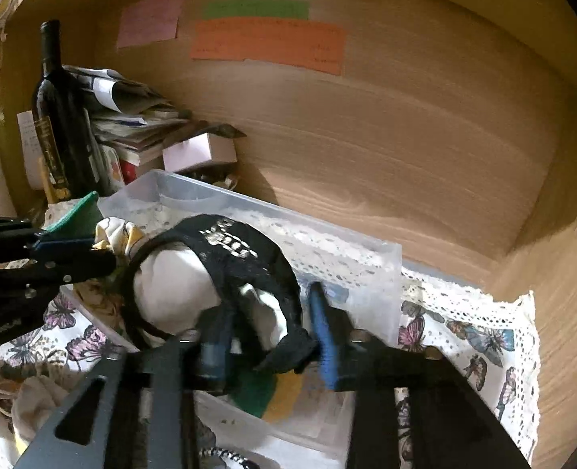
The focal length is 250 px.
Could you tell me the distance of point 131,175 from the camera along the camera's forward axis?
10.35 inches

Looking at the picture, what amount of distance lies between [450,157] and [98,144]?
0.44 m

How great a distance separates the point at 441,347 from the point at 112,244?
0.28 metres

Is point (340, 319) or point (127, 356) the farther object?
point (340, 319)

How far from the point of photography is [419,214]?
0.29 metres

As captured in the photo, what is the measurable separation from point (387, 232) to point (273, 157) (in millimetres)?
185

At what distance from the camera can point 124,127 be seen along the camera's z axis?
222 millimetres

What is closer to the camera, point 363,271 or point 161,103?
point 363,271

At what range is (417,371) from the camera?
0.07m

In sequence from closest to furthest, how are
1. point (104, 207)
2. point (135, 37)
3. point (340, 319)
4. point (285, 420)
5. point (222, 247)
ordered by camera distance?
point (340, 319), point (222, 247), point (285, 420), point (104, 207), point (135, 37)

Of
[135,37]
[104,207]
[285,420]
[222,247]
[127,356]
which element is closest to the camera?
[127,356]

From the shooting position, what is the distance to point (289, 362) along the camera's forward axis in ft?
0.33

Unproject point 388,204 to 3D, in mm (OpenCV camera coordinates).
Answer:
(131, -39, 303)

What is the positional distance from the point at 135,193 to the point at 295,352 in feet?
0.71

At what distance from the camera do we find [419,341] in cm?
19.5

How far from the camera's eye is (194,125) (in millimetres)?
263

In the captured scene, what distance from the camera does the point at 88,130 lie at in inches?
8.39

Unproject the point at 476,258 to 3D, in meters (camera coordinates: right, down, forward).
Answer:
(0.284, 0.037, 0.293)

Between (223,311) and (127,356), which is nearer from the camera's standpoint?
(127,356)

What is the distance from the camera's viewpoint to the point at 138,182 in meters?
0.21

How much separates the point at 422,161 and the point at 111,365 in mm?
325

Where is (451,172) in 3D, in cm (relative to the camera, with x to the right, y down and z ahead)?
(20.1, -7.5, 25.0)

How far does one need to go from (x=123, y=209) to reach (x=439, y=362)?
0.27m
